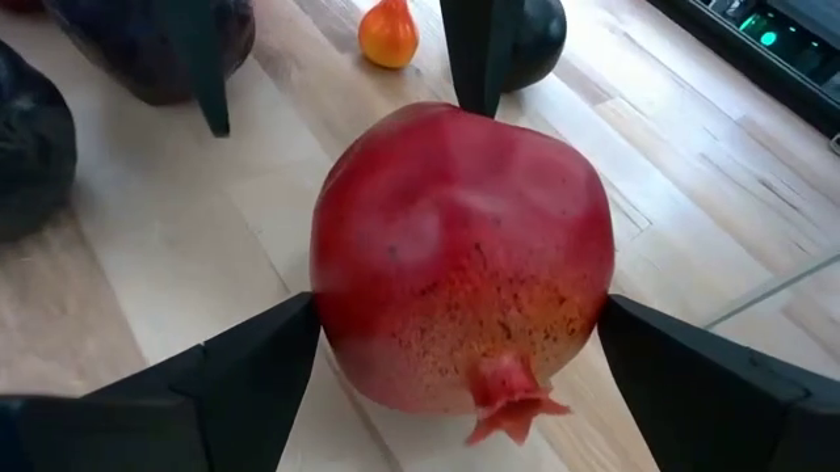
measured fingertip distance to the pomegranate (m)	0.03
